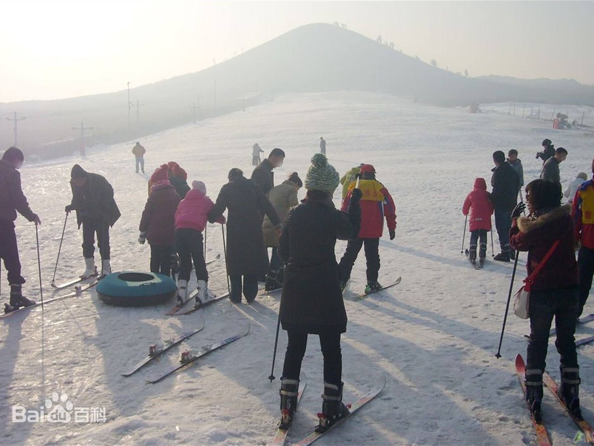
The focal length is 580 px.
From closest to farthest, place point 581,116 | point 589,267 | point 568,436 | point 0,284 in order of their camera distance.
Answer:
point 568,436, point 589,267, point 0,284, point 581,116

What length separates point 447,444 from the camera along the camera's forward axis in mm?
3912

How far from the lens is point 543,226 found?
418 cm

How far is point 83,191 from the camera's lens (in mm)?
8743

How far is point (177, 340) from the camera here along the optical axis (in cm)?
601

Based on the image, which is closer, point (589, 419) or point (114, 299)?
point (589, 419)

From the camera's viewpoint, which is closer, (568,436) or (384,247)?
(568,436)

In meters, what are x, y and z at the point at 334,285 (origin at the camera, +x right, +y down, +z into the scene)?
(0.27, 0.45, 4.14)

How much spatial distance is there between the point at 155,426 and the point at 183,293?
338 cm

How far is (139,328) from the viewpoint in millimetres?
6587

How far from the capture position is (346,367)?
529cm

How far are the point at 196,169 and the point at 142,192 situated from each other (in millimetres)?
6139

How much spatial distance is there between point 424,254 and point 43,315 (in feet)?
20.4

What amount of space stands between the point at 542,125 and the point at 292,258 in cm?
4130

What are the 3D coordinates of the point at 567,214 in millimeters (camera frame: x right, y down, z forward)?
(1957, -58, 4195)

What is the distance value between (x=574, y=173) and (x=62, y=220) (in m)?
15.3

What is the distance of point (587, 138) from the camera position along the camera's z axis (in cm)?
3284

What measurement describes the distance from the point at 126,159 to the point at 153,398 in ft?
96.2

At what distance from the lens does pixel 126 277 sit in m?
7.82

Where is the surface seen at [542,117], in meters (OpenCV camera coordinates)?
(26.74, -11.48, 62.96)

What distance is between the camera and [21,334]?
251 inches

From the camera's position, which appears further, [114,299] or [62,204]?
[62,204]

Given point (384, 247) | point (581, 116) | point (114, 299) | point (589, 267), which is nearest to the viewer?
point (589, 267)
